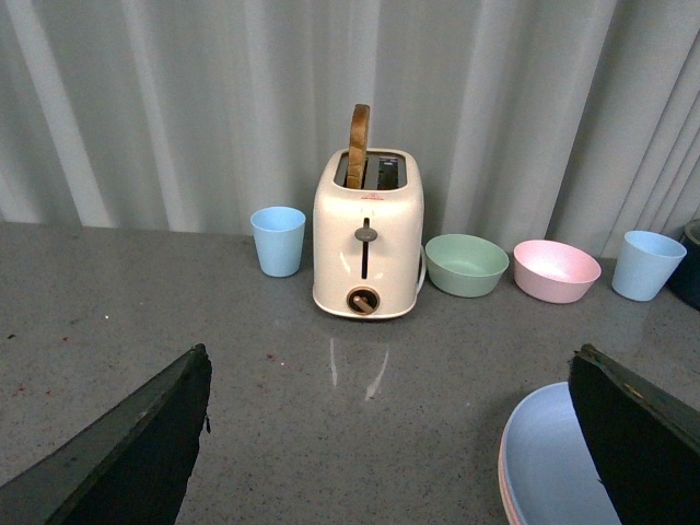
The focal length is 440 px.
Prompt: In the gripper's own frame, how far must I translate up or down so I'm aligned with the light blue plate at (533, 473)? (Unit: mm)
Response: down by 272 millimeters

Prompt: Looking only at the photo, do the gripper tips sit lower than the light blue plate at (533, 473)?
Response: no

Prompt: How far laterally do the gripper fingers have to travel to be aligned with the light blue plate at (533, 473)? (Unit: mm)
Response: right by 151 millimeters

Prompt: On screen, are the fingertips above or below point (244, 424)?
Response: above

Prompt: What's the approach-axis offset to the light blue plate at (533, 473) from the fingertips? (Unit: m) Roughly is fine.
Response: 0.16 meters

